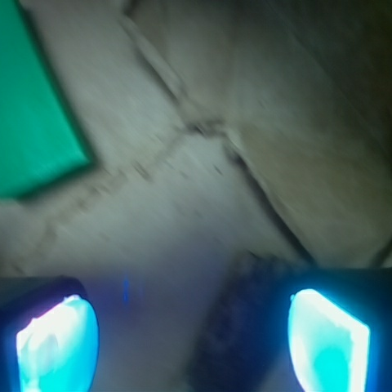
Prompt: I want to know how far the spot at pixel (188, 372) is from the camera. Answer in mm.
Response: 95 mm

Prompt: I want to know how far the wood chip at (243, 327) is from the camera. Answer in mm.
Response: 101 mm

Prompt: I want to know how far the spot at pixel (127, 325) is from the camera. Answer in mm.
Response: 92 mm

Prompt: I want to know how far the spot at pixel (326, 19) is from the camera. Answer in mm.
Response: 104 mm

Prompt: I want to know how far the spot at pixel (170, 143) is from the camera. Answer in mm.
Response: 100 mm

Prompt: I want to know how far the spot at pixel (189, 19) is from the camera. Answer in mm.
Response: 99 mm

